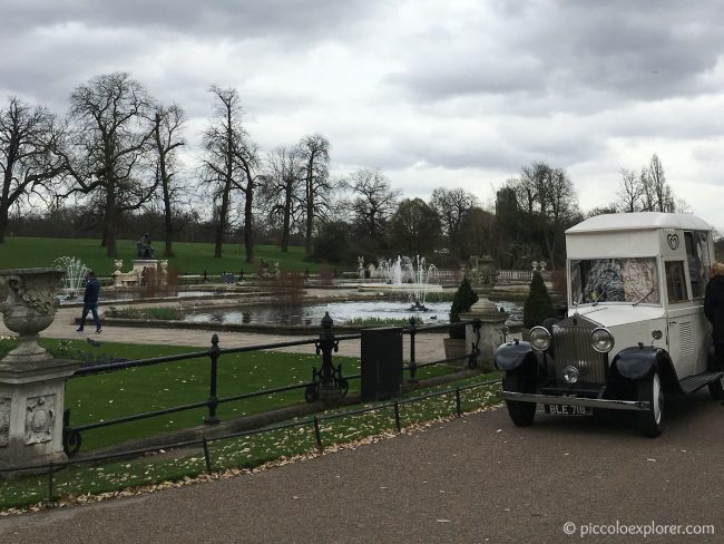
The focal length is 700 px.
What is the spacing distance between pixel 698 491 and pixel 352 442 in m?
3.62

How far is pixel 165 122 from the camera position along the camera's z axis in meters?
64.8

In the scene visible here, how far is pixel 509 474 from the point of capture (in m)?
6.44

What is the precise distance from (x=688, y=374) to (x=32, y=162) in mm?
57297

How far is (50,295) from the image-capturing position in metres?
7.14

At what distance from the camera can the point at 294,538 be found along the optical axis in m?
4.96

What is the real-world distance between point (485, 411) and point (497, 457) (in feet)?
8.52

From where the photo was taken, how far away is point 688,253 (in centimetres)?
974

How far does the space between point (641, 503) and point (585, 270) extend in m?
4.51

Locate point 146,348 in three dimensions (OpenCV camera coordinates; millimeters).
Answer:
(-4969, 1759, 16141)

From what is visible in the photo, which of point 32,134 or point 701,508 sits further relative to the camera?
point 32,134

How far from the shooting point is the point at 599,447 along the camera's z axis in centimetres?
743

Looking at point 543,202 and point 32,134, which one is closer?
point 32,134

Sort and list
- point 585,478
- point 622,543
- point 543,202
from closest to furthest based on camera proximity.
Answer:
point 622,543 → point 585,478 → point 543,202

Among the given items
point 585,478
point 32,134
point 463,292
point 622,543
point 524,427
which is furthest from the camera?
point 32,134

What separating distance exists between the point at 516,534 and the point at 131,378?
8.67 metres

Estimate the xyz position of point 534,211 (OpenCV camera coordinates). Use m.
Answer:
(19.04, -6.71, 77.44)

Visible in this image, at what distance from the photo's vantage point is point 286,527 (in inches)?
204

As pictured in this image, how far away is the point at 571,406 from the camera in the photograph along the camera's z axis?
26.1 ft

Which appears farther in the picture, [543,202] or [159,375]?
[543,202]

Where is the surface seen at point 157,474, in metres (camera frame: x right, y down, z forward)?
(-1.97, 1.95, 6.75)

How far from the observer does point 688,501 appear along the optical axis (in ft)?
18.2

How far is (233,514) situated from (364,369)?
5.30 meters
